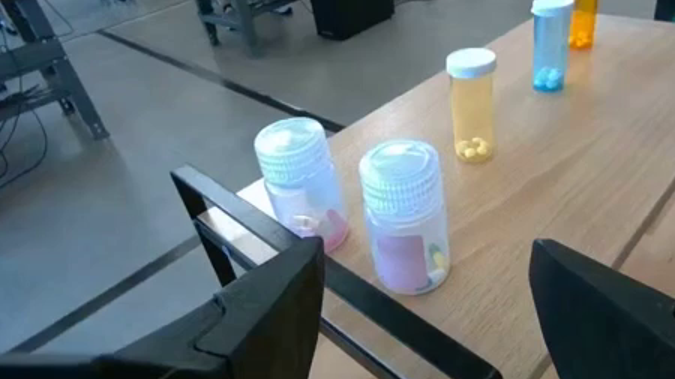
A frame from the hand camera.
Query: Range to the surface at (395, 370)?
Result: 18.3 centimeters
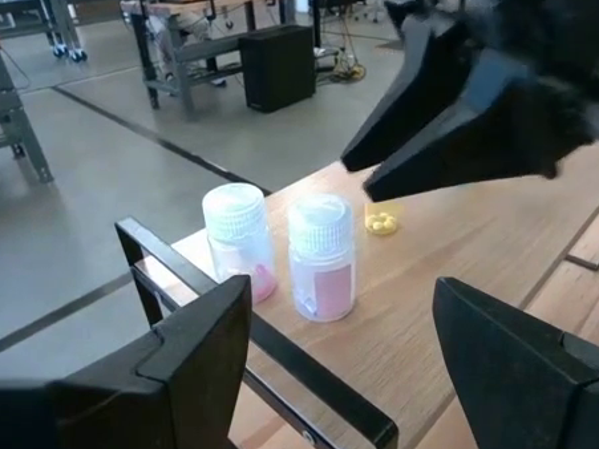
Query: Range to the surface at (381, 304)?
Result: 23.4 centimeters
